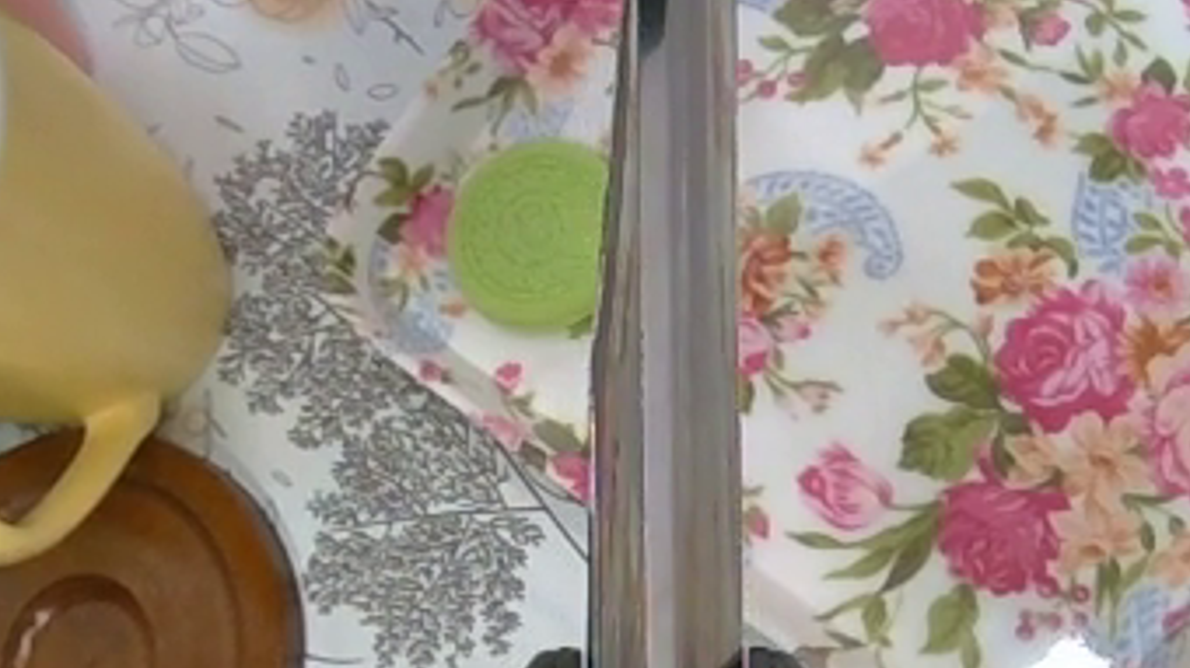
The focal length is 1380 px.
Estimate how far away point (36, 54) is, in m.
0.253
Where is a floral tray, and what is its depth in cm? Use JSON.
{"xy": [1163, 75], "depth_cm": 29.5}
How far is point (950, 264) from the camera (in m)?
0.298
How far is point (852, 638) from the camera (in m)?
0.289
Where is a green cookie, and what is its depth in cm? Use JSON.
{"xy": [526, 211], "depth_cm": 31.3}
